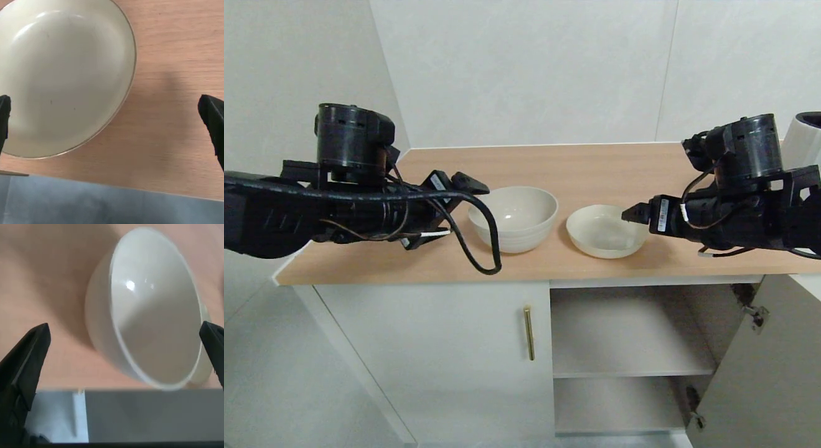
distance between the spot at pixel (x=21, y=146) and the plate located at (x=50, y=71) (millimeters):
79
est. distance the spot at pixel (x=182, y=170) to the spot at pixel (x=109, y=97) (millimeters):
82
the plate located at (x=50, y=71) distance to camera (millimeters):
234
